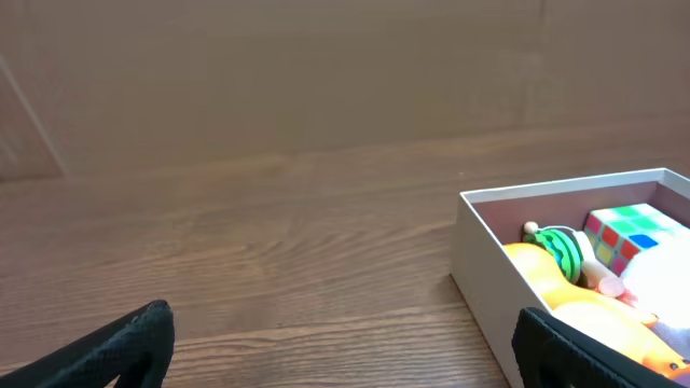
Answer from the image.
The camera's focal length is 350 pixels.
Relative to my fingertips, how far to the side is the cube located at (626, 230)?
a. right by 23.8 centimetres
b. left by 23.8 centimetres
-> a
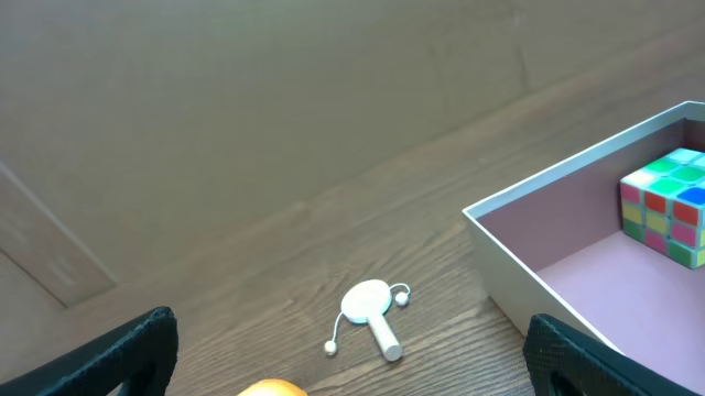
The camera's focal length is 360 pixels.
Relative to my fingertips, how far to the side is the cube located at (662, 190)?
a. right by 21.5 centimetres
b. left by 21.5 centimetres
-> a
